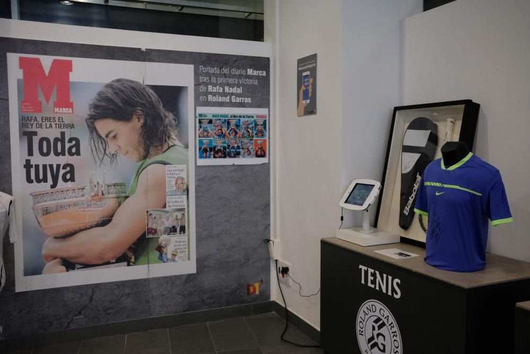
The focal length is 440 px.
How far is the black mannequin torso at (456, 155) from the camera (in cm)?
210.5
